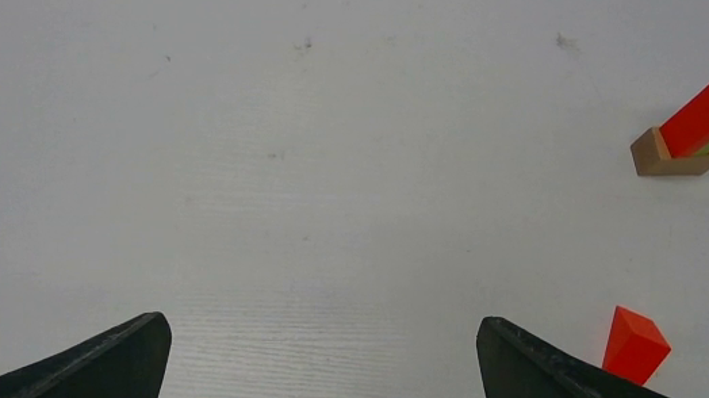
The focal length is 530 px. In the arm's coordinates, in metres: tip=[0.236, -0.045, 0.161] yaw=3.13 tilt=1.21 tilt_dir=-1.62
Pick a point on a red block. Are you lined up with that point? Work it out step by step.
Red block: at (637, 347)
Where the gripper would land if lowered vertically: (303, 386)
Error right in the picture ~ 0.192 m
Error up in the picture ~ 0.023 m
Picture right, in the arm's axes = (cos(yaw), sin(yaw)) = (cos(3.13), sin(3.13)) = (-1.000, 0.012)
Picture up, in the arm's axes = (-sin(yaw), cos(yaw)) = (-0.012, -1.000)
Move = error right * picture right + error up * picture up = 0.192 * (-1.000, 0.012) + 0.023 * (-0.012, -1.000) = (-0.192, -0.021) m
Goal = tip + move = (0.236, -0.045) + (-0.192, -0.021) = (0.044, -0.066) m
Distance to move = sqrt((-0.192)**2 + (-0.021)**2) = 0.193 m
Lined up (within 0.02 m)? 0.193 >= 0.02, so no
